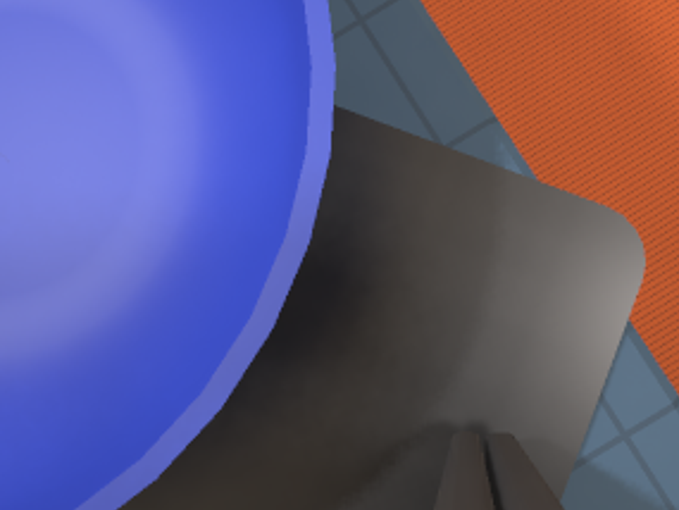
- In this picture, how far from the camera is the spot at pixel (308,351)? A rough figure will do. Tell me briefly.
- Roughly 123 millimetres from the viewpoint.
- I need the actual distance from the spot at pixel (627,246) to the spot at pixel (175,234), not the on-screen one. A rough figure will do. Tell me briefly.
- Best guess: 74 millimetres.
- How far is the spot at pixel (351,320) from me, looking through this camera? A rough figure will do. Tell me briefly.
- 122 millimetres or so.
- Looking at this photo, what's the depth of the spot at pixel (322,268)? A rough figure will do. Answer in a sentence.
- It's roughly 124 millimetres from the lens.
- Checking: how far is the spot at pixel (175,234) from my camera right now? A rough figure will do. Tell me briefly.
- Roughly 124 millimetres from the viewpoint.
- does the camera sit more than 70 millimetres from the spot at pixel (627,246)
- yes
